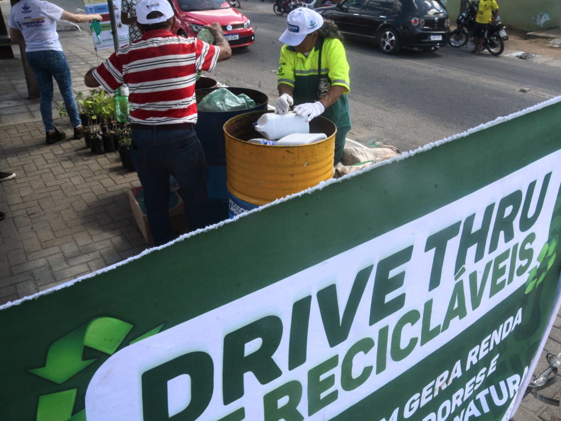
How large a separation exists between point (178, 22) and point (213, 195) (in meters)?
9.12

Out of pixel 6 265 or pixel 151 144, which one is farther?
pixel 6 265

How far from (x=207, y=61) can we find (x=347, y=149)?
1715 millimetres

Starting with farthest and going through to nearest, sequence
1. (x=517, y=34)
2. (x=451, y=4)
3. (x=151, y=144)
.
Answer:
(x=451, y=4) > (x=517, y=34) > (x=151, y=144)

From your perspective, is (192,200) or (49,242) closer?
(192,200)

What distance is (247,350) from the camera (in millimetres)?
1039

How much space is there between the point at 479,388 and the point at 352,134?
548 cm

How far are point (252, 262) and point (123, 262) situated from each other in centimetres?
27

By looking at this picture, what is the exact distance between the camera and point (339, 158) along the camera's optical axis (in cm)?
406

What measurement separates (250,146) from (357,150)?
1.92 meters

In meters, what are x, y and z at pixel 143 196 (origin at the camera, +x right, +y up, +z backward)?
(-1.22, 0.12, -4.28)

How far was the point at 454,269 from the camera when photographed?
141cm

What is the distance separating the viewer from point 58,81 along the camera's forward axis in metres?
5.98

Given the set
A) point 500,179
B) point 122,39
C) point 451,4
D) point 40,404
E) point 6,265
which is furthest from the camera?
point 451,4

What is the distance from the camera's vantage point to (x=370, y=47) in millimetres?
14008

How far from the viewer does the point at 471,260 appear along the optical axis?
1.45 m

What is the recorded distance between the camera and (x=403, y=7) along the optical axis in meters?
12.6

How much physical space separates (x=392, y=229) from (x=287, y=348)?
0.39m

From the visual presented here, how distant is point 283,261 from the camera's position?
102 centimetres

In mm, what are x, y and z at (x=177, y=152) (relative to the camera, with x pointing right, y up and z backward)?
(-679, 379, -3141)

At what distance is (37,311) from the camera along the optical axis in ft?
2.48

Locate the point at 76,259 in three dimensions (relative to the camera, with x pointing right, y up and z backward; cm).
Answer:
(-170, -41, -401)

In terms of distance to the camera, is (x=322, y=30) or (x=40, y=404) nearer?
(x=40, y=404)
